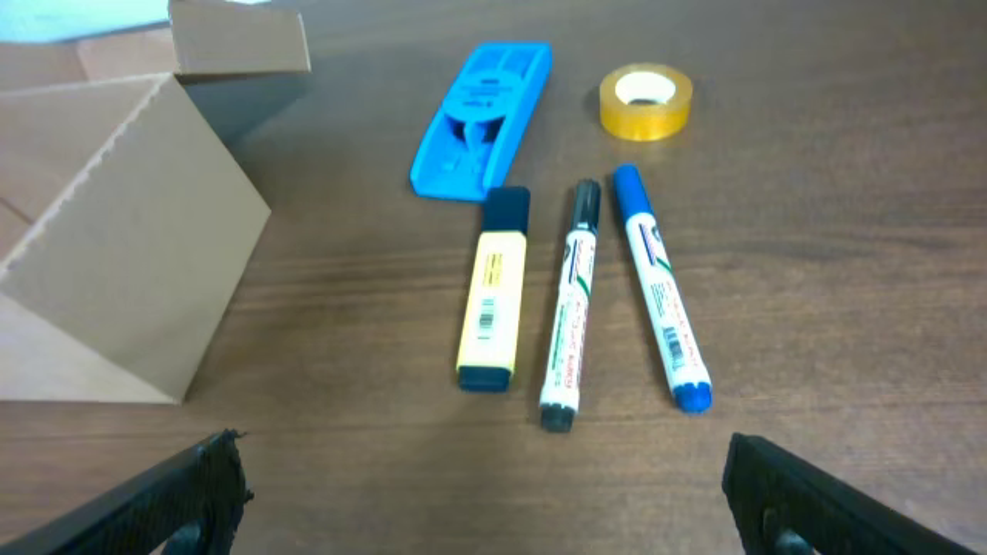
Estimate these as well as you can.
1. Would a small pan to the left move the yellow tape roll closer to the edge of the picture?
yes
2. Is less or more of the yellow tape roll found on the photo's right half than on its left half?
more
